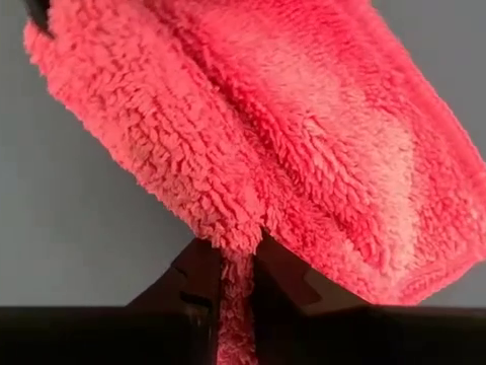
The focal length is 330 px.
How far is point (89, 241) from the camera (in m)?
0.131
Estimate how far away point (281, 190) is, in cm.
11.5
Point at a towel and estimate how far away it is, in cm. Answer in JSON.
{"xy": [237, 238], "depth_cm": 9.3}
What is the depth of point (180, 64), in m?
0.108
